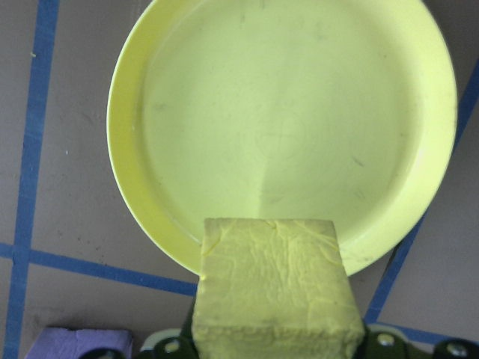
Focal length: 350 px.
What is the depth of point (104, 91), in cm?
19.2
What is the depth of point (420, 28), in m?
0.18
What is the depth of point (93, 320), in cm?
23.6
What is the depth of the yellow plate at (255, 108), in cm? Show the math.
True size ≈ 18.7 cm
Edges: (108, 137), (453, 137)
Size in the image = 453 - 108 = 345 px
Distance = focal length × true size / size in the image = 350 × 18.7 / 345 = 19.0 cm
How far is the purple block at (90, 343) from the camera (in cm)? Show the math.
True size ≈ 6.1 cm
Edges: (34, 343), (132, 343)
Size in the image = 132 - 34 = 98 px
Distance = focal length × true size / size in the image = 350 × 6.1 / 98 = 21.8 cm
